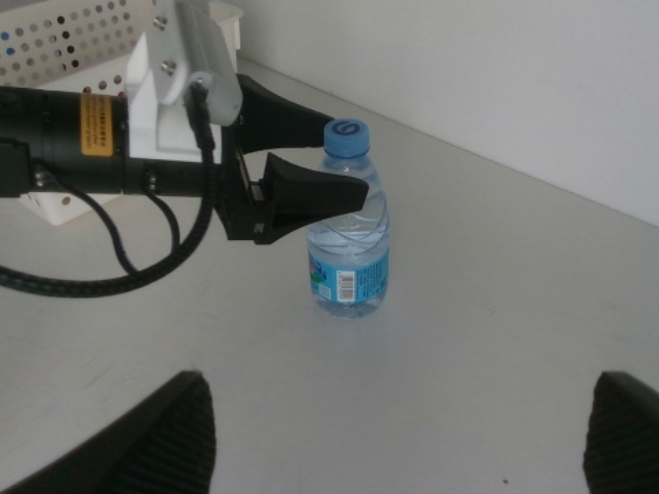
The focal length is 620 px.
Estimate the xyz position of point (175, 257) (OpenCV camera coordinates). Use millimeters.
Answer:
(-87, 6, 360)

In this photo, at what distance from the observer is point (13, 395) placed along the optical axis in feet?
1.497

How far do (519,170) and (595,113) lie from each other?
0.116m

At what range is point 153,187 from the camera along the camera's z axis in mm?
336

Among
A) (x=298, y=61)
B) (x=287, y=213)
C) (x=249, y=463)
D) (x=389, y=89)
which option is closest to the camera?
(x=287, y=213)

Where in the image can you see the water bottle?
(346, 218)

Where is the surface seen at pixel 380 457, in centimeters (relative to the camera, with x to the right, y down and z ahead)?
(3.5, 14.2, 41.7)

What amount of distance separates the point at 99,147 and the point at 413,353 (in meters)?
0.281

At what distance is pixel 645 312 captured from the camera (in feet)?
1.687

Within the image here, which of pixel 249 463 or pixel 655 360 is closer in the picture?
pixel 249 463

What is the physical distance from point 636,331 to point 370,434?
0.242 meters

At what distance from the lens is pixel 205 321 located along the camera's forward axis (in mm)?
512

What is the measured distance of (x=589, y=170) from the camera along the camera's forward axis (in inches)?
25.00

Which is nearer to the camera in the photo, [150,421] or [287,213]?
[150,421]

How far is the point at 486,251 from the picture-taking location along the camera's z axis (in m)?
0.584

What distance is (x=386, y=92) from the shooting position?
77.4 centimetres

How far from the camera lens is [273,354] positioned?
48.6 cm

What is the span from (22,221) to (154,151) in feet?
1.177
